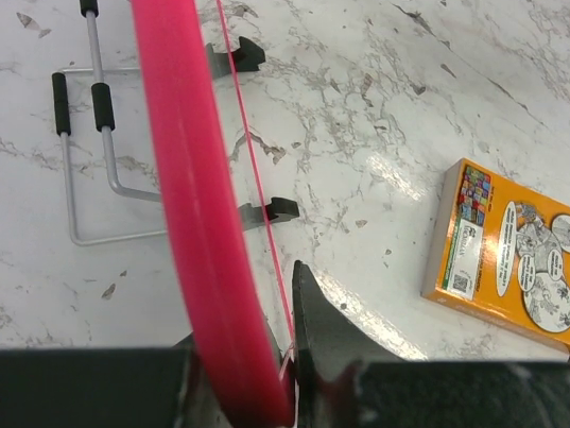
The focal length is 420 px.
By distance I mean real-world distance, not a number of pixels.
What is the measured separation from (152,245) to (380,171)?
211 mm

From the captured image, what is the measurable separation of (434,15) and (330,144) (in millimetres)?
226

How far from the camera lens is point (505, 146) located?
42.8 centimetres

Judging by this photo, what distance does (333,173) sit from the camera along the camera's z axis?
14.70 inches

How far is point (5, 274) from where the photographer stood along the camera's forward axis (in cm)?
28.9

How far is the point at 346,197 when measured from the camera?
0.368m

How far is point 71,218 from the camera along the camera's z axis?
312mm

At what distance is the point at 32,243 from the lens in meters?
0.300

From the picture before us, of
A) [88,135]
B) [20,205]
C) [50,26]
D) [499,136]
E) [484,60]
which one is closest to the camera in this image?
[20,205]

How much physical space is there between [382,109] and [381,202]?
9.9 centimetres

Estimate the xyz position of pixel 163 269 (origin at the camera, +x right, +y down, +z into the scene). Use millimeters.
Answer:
(-91, 42, 314)

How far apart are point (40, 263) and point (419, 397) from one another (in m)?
0.321

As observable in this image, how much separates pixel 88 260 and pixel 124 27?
8.59 inches

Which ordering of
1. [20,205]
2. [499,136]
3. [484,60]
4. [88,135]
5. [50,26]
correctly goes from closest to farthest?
1. [20,205]
2. [88,135]
3. [50,26]
4. [499,136]
5. [484,60]

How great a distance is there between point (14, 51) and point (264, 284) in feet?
0.939

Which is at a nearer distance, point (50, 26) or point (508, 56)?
point (50, 26)

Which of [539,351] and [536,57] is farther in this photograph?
[536,57]

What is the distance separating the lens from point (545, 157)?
43.5 cm

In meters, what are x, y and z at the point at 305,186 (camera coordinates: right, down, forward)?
(0.017, -0.024, 0.363)

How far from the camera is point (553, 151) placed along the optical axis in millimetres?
440

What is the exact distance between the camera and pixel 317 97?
0.399 metres

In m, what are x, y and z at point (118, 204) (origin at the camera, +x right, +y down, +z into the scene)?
(-0.130, -0.007, 0.324)
